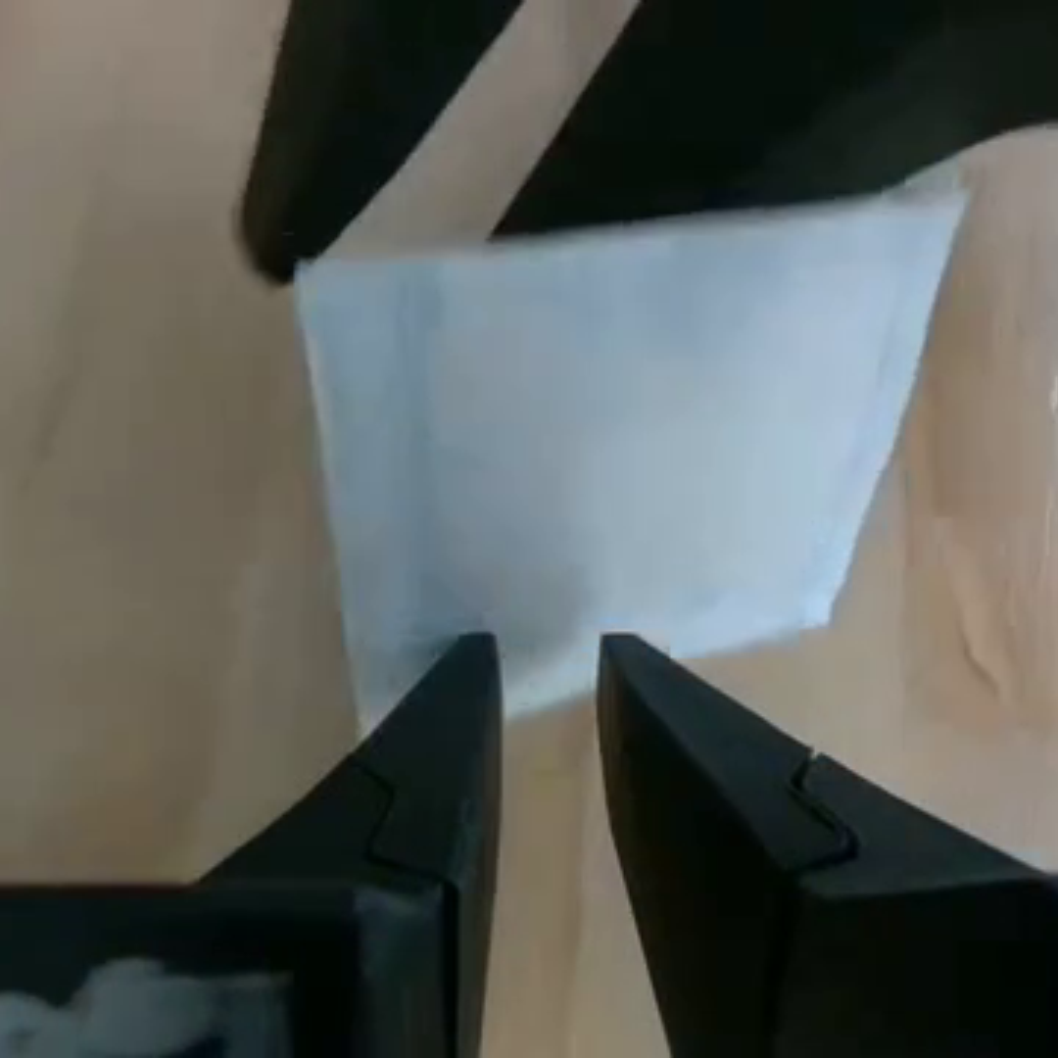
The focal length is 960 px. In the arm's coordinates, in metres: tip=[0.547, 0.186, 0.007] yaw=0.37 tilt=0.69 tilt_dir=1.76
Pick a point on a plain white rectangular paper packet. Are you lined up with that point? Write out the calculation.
Plain white rectangular paper packet: pixel (609, 398)
Going straight down, the gripper lands at: (559, 697)
Offset right in the image ≈ -0.001 m
Offset up in the image ≈ 0.025 m
Image right, in the arm's axes = (cos(yaw), sin(yaw)) = (cos(0.37), sin(0.37)) = (0.932, 0.362)
Image up, in the arm's axes = (-sin(yaw), cos(yaw)) = (-0.362, 0.932)
Move = offset right · image right + offset up · image up = -0.001 · (0.932, 0.362) + 0.025 · (-0.362, 0.932) = (-0.010, 0.023) m
Goal = tip + move = (0.547, 0.186) + (-0.010, 0.023) = (0.537, 0.209) m
Distance to move = √((-0.010)² + 0.023²) = 0.025 m
Lined up (within 0.02 m)? 0.025 ≥ 0.02, so no
